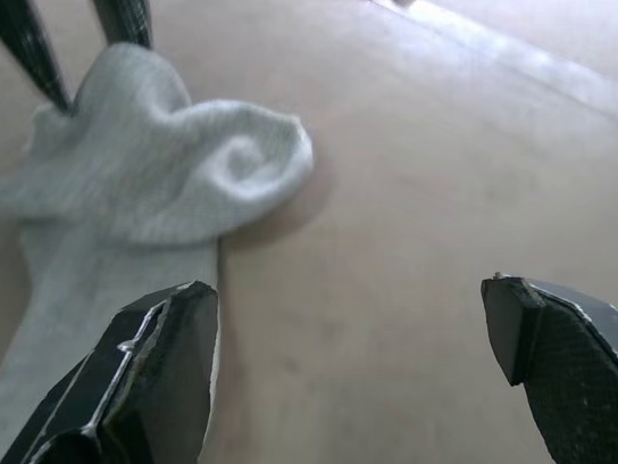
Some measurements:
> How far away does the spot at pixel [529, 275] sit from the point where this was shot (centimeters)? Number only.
13.9
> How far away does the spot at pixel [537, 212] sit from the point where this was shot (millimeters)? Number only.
158
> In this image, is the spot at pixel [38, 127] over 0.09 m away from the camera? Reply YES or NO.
YES.
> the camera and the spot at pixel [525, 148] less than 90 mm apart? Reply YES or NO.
NO.
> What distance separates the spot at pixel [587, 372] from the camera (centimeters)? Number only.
6.7
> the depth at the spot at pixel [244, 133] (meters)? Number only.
0.180
